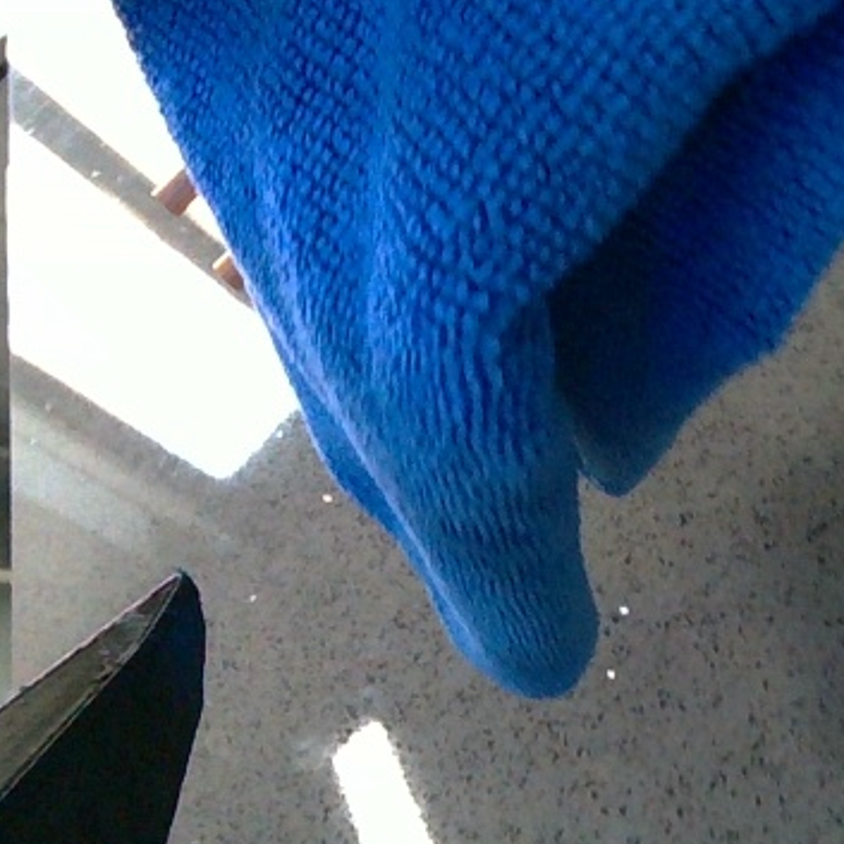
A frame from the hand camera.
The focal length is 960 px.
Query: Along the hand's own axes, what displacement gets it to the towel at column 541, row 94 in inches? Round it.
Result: 0 left, 2 up and 0 forward
